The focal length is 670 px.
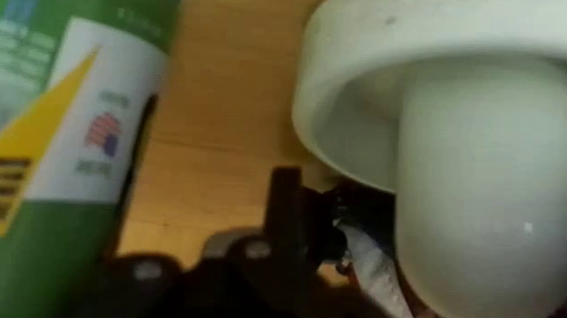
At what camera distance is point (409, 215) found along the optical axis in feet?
0.480

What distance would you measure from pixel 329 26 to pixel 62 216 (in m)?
0.068

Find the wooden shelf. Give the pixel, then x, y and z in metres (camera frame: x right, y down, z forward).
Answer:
[225,100], at (-0.018, -0.019, 0.213)

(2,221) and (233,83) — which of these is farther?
(233,83)

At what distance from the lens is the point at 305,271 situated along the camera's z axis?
11.2cm

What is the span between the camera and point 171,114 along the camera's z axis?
0.231 meters

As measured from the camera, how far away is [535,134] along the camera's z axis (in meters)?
0.136

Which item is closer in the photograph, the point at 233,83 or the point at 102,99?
the point at 102,99

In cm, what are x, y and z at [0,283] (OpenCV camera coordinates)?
(-4.3, 1.9, 10.6)

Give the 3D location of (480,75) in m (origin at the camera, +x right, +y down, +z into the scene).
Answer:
(0.042, -0.018, 0.139)

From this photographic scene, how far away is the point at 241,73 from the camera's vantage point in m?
0.196

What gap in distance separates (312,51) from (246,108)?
7.1 cm

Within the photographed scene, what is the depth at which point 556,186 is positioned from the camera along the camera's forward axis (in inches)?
5.36

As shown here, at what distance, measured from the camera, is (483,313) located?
0.141 m

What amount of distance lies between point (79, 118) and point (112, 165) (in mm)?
12

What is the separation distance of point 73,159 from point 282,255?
0.131 feet

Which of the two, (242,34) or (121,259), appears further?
(242,34)

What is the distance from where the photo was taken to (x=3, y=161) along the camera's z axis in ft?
0.362

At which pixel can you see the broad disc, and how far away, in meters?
(507, 3), 0.123 meters
